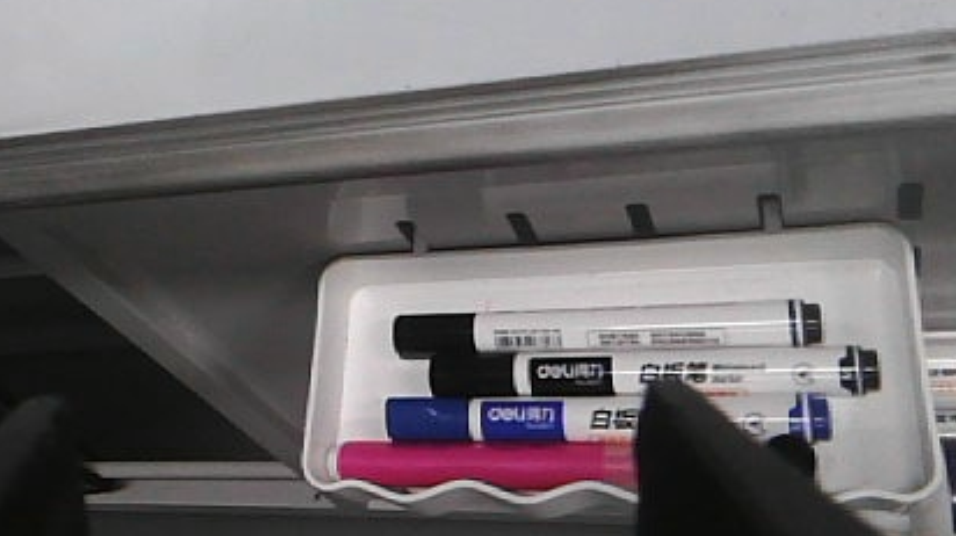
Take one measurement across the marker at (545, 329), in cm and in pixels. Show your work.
Physical size ~ 14.4 cm
Edges: (393, 333), (820, 322)
Size in the image = sqrt((820 - 393)**2 + (333 - 322)**2) = 427 px
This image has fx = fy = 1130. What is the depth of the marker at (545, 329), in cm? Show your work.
Distance from the camera = focal length * physical size / size in the image = 1130 * 14.4 / 427 = 38.1 cm
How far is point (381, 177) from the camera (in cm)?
27.6
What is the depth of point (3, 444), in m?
0.10
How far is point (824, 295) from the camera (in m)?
0.37
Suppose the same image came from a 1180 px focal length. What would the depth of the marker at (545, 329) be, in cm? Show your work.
Distance from the camera = focal length * physical size / size in the image = 1180 * 14.4 / 427 = 39.8 cm
